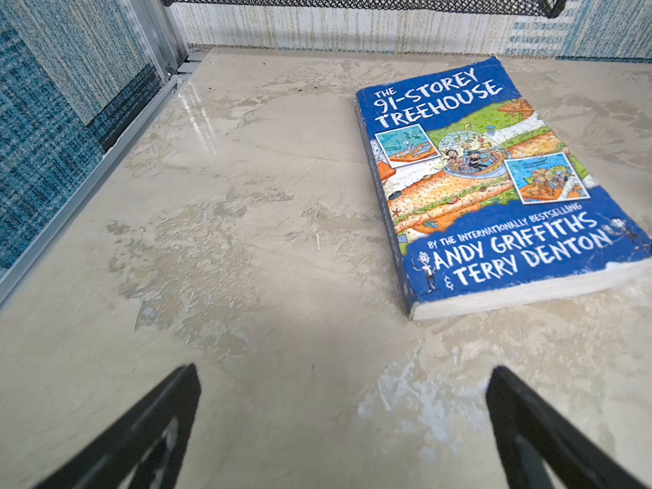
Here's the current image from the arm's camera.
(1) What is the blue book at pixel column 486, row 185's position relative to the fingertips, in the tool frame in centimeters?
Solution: 9.8 centimetres right, then 1.3 centimetres up, then 12.1 centimetres forward
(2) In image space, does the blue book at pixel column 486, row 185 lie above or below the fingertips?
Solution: above
